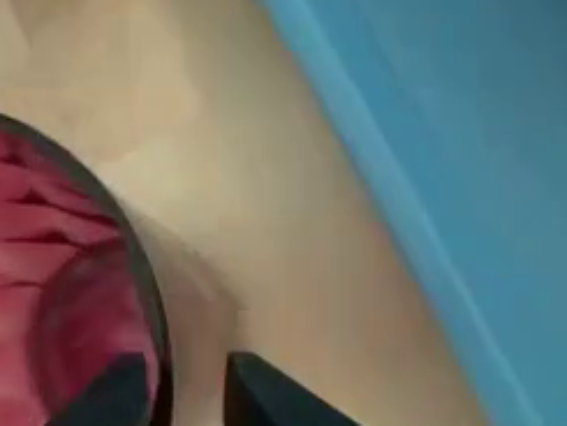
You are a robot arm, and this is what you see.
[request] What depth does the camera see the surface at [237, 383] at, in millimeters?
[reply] 93 millimeters or so.
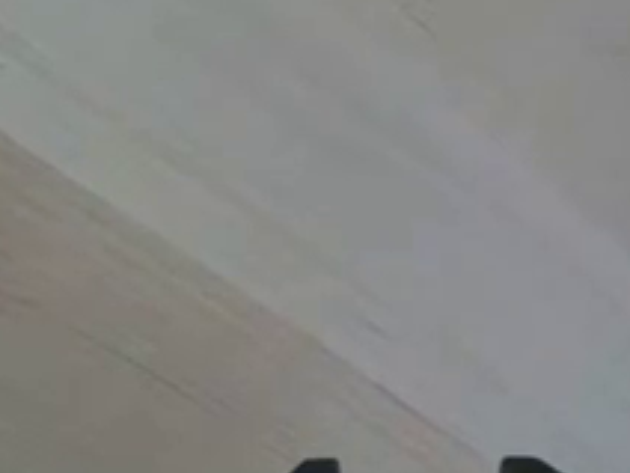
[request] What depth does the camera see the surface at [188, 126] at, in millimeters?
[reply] 151 millimeters or so.
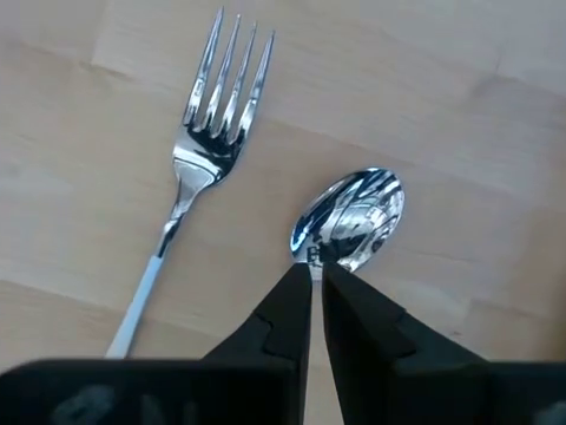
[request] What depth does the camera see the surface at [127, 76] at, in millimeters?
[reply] 155 millimeters or so.
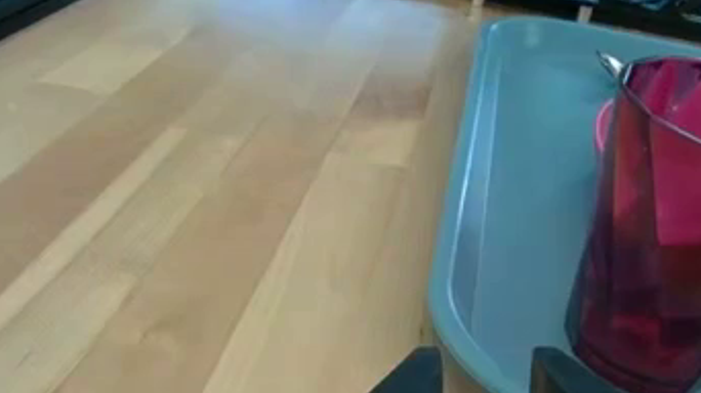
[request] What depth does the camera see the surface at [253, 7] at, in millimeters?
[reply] 614 millimeters or so.
